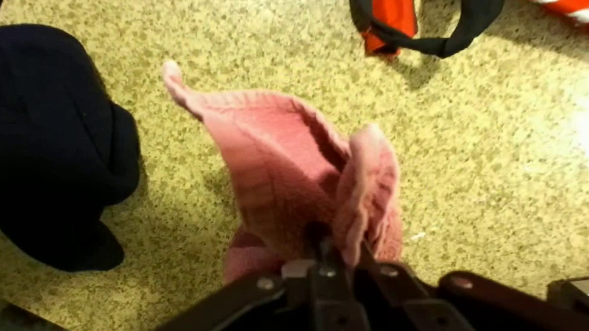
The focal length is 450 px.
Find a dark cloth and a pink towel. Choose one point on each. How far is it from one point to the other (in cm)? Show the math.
Dark cloth: pixel (44, 149), depth ≈ 35.1 cm
Pink towel: pixel (309, 177), depth ≈ 15.9 cm
Offset in the image plane ≈ 18.8 cm
Depth offset = 35.1 − 15.9 = 19.2 cm
Distance = √(offset in the image plane² + depth offset²) = √(18.8² + 19.2²) = 26.9 cm
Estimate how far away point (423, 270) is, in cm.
46.3
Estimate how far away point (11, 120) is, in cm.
33.9
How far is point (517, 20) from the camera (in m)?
0.39
